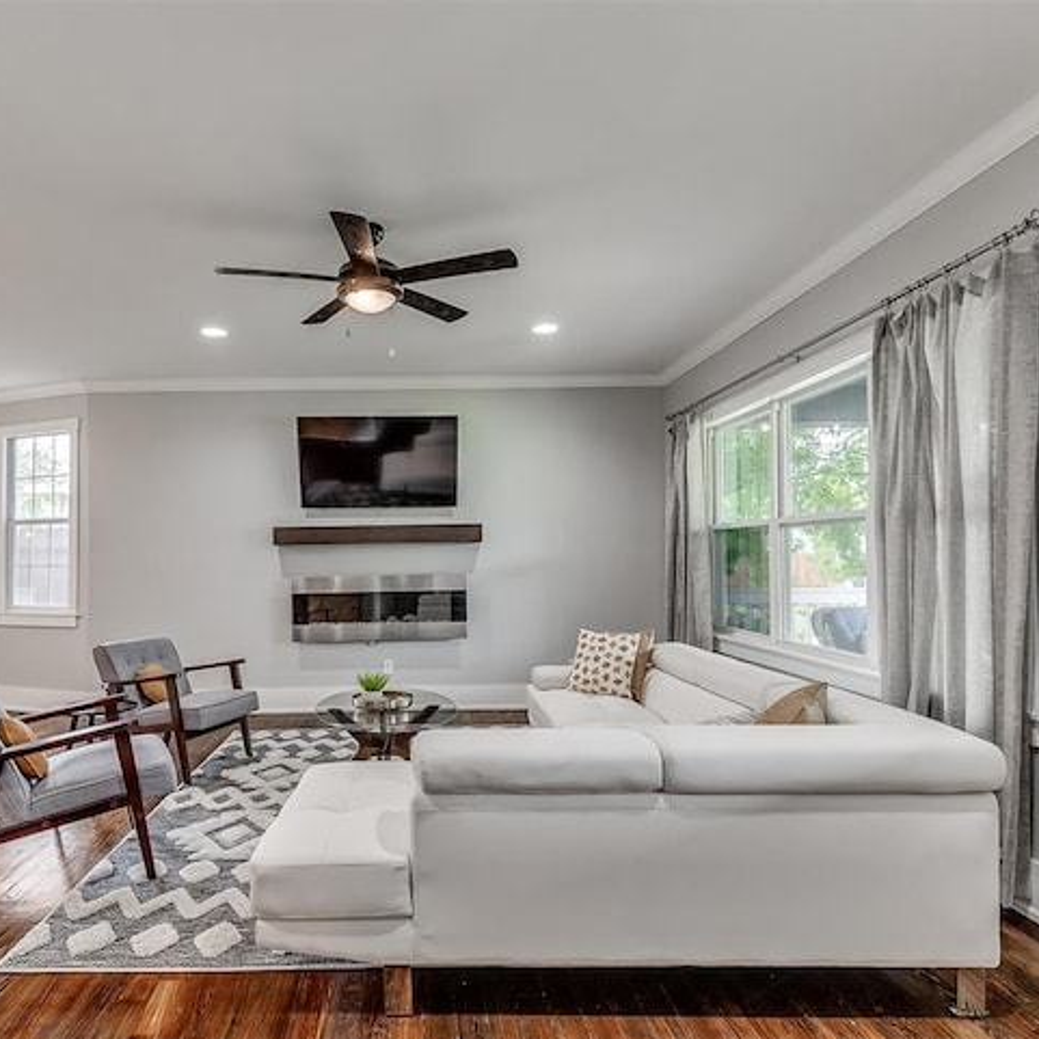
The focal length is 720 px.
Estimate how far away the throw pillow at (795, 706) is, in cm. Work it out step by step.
Edge pixels: (756, 718), (826, 716)
Real size: about 25.0 cm
Size in pixels = sqrt((826 - 756)^2 + (718 - 716)^2) = 70 px
Distance from the camera = focal length * real size / size in pixels = 720 * 25.0 / 70 = 257.1 cm
